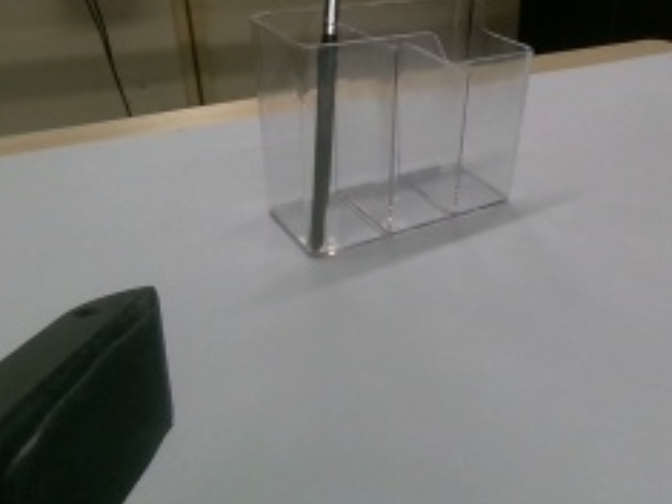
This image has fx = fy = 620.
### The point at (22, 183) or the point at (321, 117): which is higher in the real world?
point at (321, 117)

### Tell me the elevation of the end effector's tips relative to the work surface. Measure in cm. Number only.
9.8

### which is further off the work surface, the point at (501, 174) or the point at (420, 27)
point at (420, 27)

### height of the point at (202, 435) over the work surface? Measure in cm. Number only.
0.0

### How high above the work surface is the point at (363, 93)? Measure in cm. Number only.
7.9

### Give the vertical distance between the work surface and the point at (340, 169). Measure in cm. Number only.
4.6

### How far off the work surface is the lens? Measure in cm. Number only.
16.7

